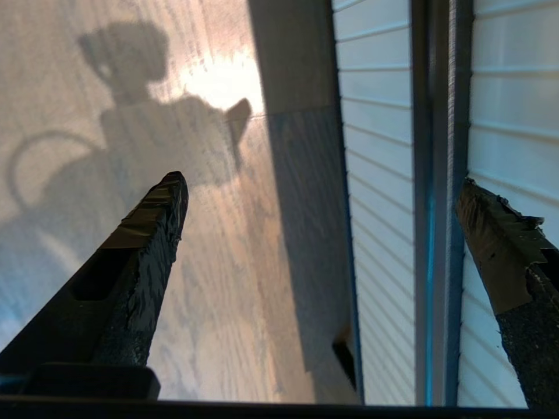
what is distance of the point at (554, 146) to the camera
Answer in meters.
Approximately 0.121 meters
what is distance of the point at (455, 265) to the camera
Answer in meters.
Approximately 0.182 meters
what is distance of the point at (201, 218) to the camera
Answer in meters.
Approximately 0.434 meters
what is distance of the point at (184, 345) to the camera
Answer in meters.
Approximately 0.483 meters
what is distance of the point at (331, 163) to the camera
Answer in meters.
Approximately 0.449 meters
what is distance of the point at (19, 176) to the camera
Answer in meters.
Approximately 0.380 meters
